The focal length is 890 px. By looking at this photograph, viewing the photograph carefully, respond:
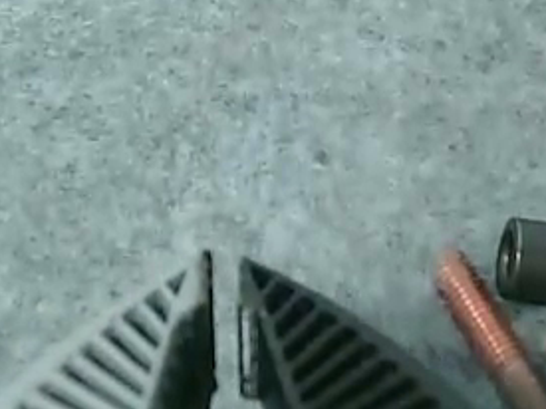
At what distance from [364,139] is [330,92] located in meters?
0.02

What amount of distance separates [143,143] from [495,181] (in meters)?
0.08

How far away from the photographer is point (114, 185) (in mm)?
209

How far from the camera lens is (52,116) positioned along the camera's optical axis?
0.22 meters

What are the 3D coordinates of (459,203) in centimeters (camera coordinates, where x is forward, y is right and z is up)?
(20.6, 4.3, 0.0)

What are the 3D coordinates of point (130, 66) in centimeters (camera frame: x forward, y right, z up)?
(22.5, -3.6, 3.5)

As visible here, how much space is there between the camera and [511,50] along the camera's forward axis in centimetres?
22.7

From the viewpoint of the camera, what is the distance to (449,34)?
229 millimetres

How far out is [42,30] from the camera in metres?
0.23

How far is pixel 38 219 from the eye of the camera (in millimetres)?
205

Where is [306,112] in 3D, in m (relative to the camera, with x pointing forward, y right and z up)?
(0.219, 0.008, 0.023)

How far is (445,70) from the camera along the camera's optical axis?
0.735 feet

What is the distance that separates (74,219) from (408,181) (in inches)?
3.03

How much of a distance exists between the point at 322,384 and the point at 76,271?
107 millimetres

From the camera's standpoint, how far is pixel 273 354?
110 mm

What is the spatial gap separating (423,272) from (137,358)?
0.10 metres

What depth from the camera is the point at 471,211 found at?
20.5 centimetres

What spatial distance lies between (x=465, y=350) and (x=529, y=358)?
0.01 metres
